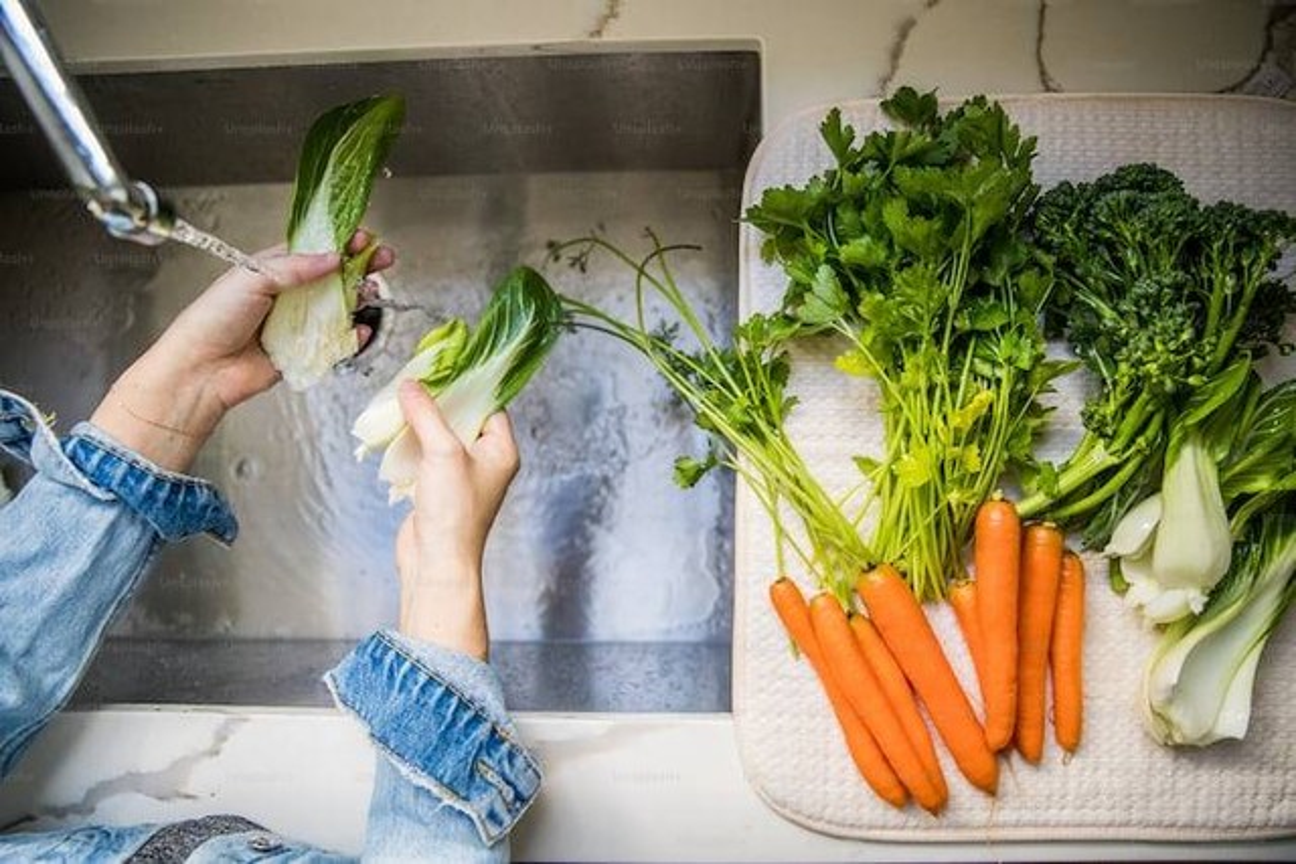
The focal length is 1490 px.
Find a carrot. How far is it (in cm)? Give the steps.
Position in the image: (997, 612)
Opposite edges: (995, 498), (1001, 749)
Apparent span = √((1001 - 995)² + (749 - 498)²) = 251 px
Physical span ≈ 15.0 cm
Distance from the camera = focal length × physical span / apparent span = 1490 × 15.0 / 251 = 89.0 cm
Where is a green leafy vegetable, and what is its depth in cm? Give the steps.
Position in the image: (924, 310)
Opposite edges: (900, 92), (944, 589)
Apparent span = √((944 - 900)² + (589 - 92)²) = 499 px
Physical span ≈ 29.7 cm
Distance from the camera = focal length × physical span / apparent span = 1490 × 29.7 / 499 = 88.7 cm
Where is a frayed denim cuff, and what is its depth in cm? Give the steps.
Position in the image: (440, 727)
Opposite edges: (357, 646), (525, 808)
Apparent span = √((525 - 357)² + (808 - 646)²) = 233 px
Physical span ≈ 12.7 cm
Distance from the camera = focal length × physical span / apparent span = 1490 × 12.7 / 233 = 81.2 cm
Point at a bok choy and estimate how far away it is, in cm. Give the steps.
Position in the image: (329, 229)
Opposite edges: (294, 389), (361, 100)
Apparent span = √((361 - 294)² + (389 - 100)²) = 297 px
Physical span ≈ 18.0 cm
Distance from the camera = focal length × physical span / apparent span = 1490 × 18.0 / 297 = 90.3 cm
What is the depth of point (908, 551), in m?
0.912
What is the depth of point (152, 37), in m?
0.990
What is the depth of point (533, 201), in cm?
119.6
